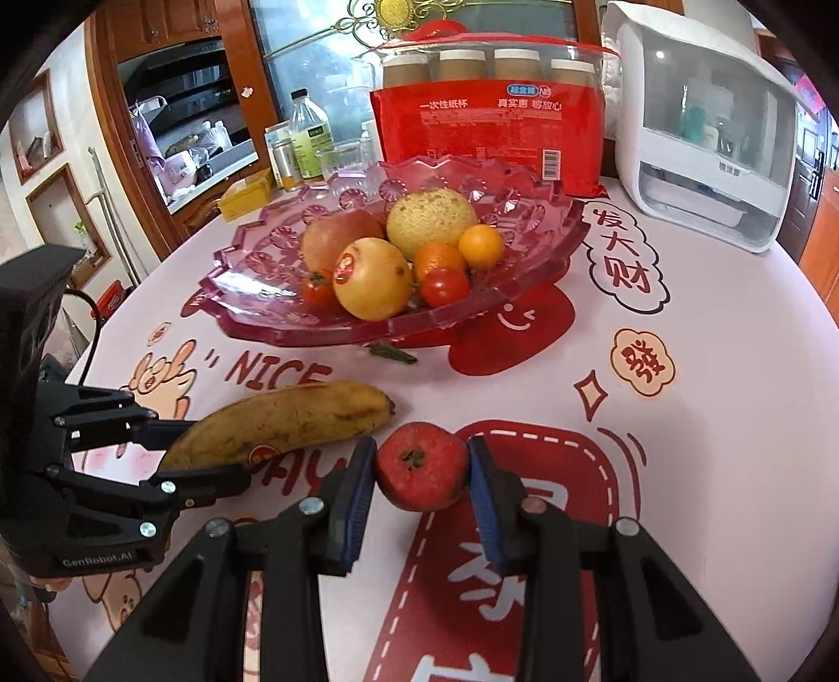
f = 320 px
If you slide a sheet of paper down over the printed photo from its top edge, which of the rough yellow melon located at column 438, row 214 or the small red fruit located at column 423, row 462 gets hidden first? the rough yellow melon
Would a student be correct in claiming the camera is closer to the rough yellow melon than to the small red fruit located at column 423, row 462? no
